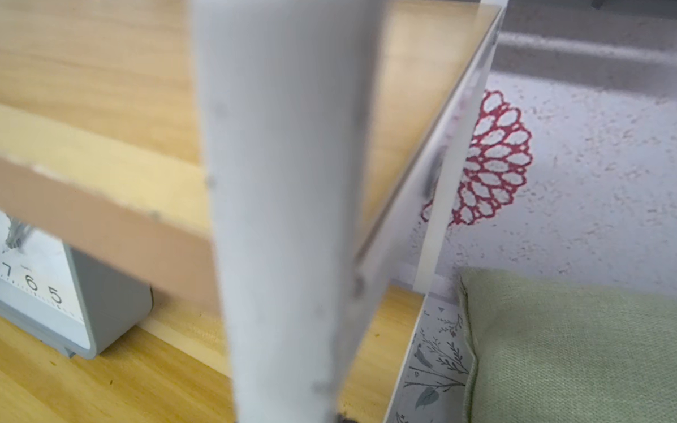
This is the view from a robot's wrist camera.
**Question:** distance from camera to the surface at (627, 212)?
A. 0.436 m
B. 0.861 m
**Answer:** A

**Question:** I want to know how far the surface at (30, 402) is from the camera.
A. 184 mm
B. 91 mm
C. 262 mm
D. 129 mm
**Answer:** A

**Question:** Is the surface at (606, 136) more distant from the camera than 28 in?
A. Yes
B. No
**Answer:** B

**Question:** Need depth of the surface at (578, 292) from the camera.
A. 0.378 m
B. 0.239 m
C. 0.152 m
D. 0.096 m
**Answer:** A

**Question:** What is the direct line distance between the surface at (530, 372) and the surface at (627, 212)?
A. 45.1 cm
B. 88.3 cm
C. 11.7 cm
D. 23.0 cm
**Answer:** D

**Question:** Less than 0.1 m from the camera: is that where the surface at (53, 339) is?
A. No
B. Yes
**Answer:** A

